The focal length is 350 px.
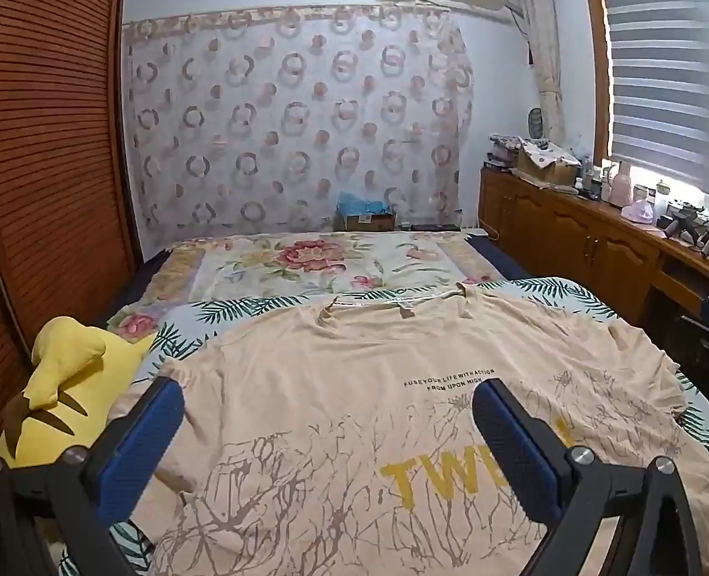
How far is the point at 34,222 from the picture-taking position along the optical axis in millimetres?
575

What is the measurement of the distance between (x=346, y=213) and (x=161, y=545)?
6.697 ft

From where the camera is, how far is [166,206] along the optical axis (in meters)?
1.981

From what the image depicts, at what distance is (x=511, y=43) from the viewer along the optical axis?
1.853 metres

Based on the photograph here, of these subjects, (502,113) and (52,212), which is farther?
(502,113)

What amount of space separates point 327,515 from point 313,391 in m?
0.130

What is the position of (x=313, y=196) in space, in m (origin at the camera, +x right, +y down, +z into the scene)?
(-0.256, -0.584, 2.145)

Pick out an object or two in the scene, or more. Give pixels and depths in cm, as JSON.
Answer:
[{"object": "leaf-patterned bed", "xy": [558, 292], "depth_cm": 50.0}, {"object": "peach printed cotton T-shirt", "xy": [332, 413], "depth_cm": 28.8}]

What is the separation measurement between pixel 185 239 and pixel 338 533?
7.452 feet

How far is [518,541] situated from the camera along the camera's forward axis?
17.0 centimetres

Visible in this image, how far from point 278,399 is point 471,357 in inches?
8.18

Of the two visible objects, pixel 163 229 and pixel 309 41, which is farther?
pixel 163 229

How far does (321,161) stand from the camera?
206.5 cm

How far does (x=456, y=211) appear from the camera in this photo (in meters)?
2.331

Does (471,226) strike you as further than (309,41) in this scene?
Yes

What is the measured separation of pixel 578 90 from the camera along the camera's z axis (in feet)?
5.151

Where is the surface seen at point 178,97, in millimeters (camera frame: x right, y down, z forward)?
(-1064, -1177, 1692)

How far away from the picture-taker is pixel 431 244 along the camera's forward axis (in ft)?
4.939
